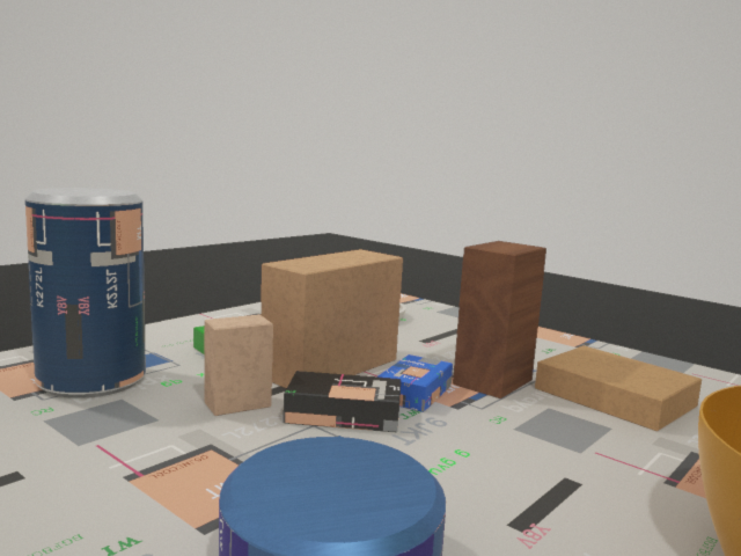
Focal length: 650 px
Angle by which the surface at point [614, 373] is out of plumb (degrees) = 90
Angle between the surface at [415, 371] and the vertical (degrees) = 90
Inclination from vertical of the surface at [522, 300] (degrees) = 0
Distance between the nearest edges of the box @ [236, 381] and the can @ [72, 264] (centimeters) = 5.1
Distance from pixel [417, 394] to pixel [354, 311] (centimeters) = 7.7
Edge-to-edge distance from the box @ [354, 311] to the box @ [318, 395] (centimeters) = 0.8
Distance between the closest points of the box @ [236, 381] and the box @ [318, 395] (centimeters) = 1.2
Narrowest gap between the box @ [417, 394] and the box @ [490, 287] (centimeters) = 0.5
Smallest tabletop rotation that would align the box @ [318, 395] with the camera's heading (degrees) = 86
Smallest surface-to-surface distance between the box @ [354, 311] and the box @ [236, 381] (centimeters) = 2.0
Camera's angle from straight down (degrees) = 78
